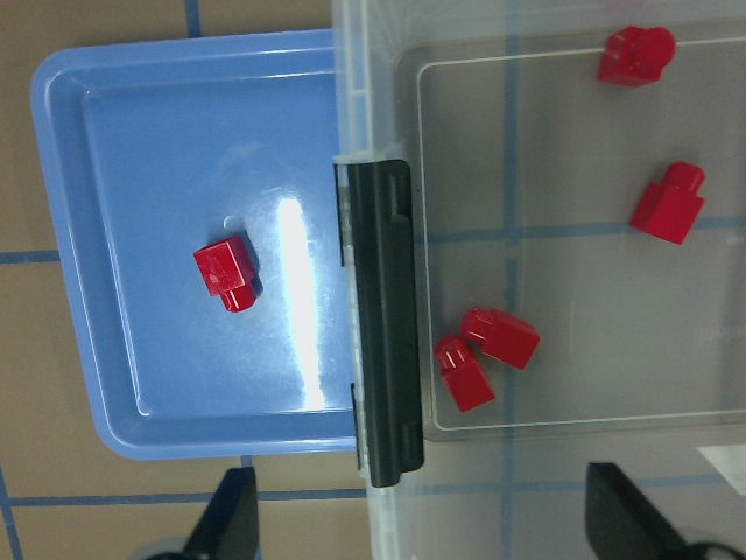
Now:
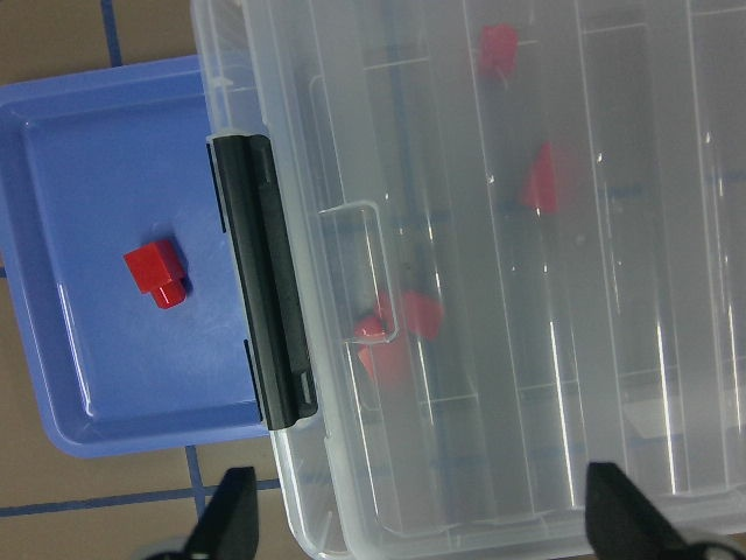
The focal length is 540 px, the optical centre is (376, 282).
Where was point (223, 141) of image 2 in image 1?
[360, 168]
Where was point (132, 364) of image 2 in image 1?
[190, 364]
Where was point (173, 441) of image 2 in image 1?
[229, 449]
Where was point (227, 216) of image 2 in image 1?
[352, 248]
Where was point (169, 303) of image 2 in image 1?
[239, 308]
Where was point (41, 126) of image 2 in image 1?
[104, 97]
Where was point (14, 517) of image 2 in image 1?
[55, 507]
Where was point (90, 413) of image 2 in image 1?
[142, 412]
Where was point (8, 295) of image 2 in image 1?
[59, 281]
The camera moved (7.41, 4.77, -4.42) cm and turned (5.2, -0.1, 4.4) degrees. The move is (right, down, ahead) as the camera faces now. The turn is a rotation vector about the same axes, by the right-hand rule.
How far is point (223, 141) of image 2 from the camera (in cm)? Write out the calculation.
Match in image 1: (360, 168)
Lens distortion: small
Without the rotation = (360, 168) rotated by (-5.2, 0.1, -4.4) degrees = (354, 220)
Shift in x = 354 - 223 = 131 px
Pixels from centre = 354 - 376 = -22 px
Depth = (focal length * move right - pixels from centre * move ahead) / shift = (540 * 7.41 - (-22) * (-4.42)) / 131 = (4001.4 - 97.24) / 131 = 3904.16 / 131 = 29.8 cm
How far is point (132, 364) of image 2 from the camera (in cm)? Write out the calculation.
Match in image 1: (190, 364)
Lens distortion: small
Without the rotation = (190, 364) rotated by (-5.2, 0.1, -4.4) degrees = (196, 429)
Shift in y = 429 - 364 = 65 px
Pixels from centre = 429 - 282 = 147 px
Depth = (focal length * move down - pixels from centre * move ahead) / shift = (540 * 4.77 - 147 * (-4.42)) / 65 = (2575.8 - (-649.74)) / 65 = 3225.54 / 65 = 49.6 cm
